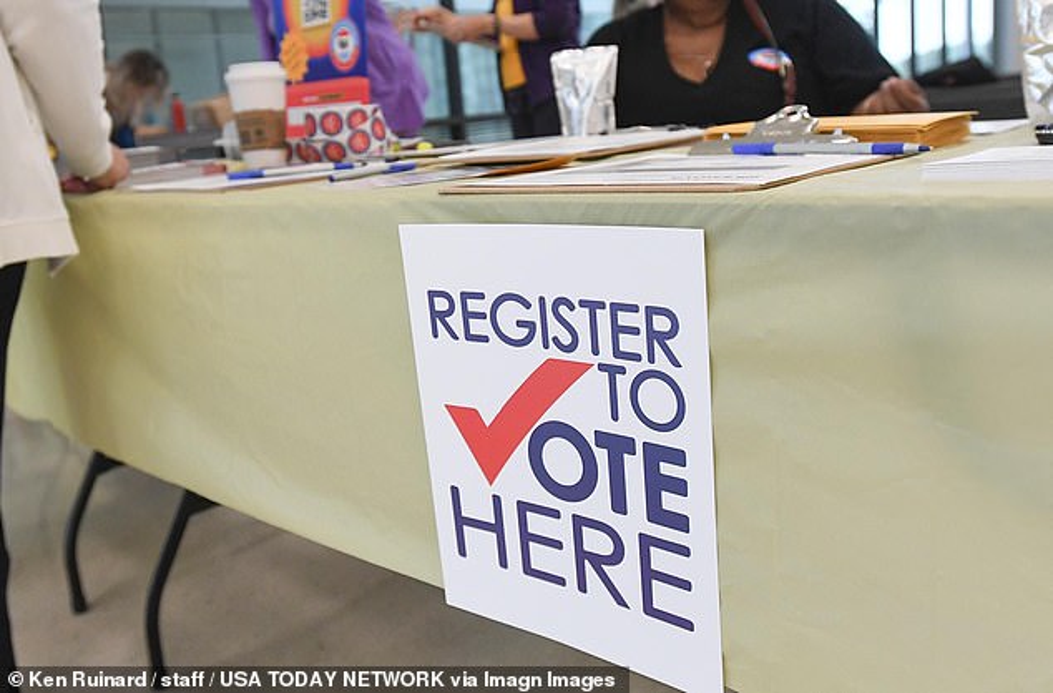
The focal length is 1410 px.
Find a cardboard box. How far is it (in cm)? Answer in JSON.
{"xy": [341, 133], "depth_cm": 144.0}
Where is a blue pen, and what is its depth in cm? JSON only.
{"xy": [827, 148], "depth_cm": 103.3}
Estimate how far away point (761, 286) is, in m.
0.884
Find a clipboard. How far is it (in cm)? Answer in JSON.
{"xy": [668, 173], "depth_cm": 96.6}
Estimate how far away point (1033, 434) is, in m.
0.823
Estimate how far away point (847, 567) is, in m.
0.894
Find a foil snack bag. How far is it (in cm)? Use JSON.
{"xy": [585, 88], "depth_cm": 145.7}
